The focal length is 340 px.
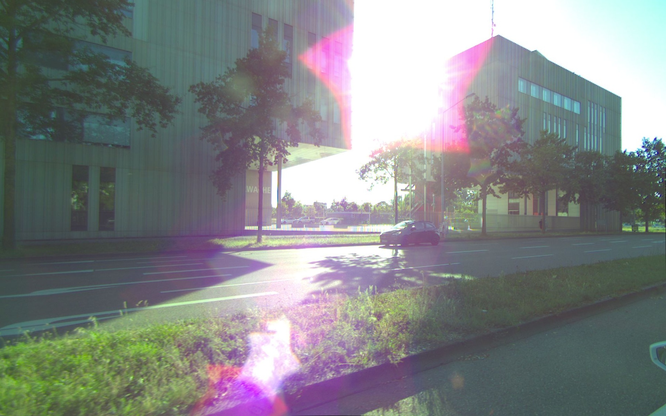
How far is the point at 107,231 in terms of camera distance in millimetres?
20461

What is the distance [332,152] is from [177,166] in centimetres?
1415

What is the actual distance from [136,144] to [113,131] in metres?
1.39

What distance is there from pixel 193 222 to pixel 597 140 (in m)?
66.1

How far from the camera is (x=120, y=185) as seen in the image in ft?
68.4

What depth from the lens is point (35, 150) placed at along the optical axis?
18674mm

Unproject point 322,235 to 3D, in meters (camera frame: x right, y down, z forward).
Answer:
(-0.91, 1.64, 23.55)

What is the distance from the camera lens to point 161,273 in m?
8.80

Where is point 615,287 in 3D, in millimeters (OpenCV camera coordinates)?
(4966, 1324, 6069)

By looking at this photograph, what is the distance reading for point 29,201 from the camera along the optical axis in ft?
60.9

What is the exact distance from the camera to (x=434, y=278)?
25.2ft

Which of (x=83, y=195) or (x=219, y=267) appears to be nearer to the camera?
(x=219, y=267)

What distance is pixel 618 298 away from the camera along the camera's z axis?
5913 millimetres

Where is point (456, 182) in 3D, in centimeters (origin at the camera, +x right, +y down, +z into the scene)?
(985, -217, 2790)

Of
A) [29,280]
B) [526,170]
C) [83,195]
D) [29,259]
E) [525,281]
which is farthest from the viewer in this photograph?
[526,170]

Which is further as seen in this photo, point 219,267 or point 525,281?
point 219,267

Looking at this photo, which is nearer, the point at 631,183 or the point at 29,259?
the point at 29,259

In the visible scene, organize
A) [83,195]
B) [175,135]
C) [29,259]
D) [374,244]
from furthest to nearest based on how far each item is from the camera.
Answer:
1. [175,135]
2. [83,195]
3. [374,244]
4. [29,259]

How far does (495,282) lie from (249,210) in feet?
132

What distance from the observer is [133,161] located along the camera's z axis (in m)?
21.2

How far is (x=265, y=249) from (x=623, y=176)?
2006 inches

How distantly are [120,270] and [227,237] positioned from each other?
10.9 meters

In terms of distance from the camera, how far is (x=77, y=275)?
8.41 m
